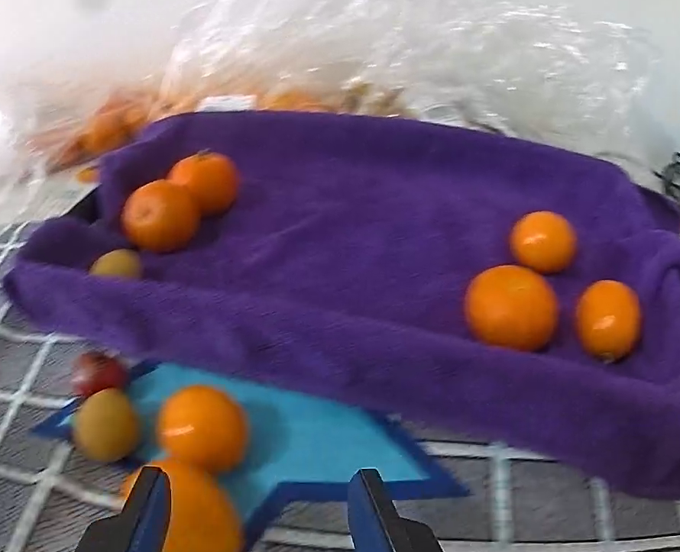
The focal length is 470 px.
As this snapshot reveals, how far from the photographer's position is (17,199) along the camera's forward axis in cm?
29.0

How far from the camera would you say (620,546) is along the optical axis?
0.127 metres

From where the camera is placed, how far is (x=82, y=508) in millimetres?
136

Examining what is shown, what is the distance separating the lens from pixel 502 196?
0.294m

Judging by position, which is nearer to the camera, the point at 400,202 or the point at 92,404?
the point at 92,404

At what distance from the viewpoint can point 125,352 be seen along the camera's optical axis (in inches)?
7.61

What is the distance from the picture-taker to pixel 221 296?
0.172 m

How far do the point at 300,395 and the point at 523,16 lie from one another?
0.341m

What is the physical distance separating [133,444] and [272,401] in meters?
0.057

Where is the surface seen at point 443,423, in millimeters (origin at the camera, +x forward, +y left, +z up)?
(166, -40, -53)

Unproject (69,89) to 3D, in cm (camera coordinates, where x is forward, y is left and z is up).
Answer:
(37.5, 24.5, 19.2)

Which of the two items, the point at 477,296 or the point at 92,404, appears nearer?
the point at 92,404

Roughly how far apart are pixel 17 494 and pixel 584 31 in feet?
1.496

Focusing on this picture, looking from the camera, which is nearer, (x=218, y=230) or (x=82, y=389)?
(x=82, y=389)

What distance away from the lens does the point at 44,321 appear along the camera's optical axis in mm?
204

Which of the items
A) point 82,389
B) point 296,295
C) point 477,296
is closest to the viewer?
point 82,389

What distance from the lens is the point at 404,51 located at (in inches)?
14.67

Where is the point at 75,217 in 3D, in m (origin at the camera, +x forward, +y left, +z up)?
(0.239, 0.149, 0.039)

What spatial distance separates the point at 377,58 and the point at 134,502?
15.38 inches

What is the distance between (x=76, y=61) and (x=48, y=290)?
387mm

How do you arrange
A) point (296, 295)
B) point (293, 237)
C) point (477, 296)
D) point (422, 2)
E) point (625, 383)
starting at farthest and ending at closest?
1. point (422, 2)
2. point (293, 237)
3. point (296, 295)
4. point (477, 296)
5. point (625, 383)

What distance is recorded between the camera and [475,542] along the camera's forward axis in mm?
134

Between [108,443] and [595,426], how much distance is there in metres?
0.177
